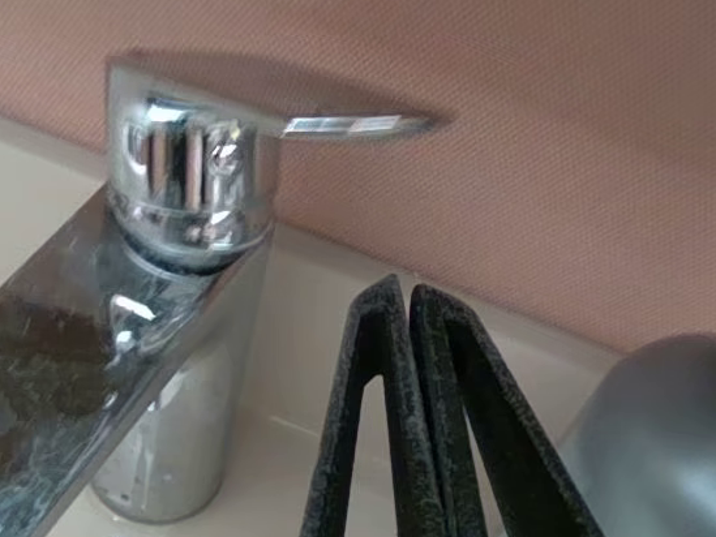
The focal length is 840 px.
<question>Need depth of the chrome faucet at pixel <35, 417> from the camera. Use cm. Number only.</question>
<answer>16.9</answer>
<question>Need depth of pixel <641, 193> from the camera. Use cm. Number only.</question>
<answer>24.2</answer>
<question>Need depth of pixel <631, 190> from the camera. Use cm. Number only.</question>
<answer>24.2</answer>
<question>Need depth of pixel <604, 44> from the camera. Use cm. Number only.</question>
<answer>22.2</answer>
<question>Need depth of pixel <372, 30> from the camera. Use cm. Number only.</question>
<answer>23.7</answer>
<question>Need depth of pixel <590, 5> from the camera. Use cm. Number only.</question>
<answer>21.8</answer>
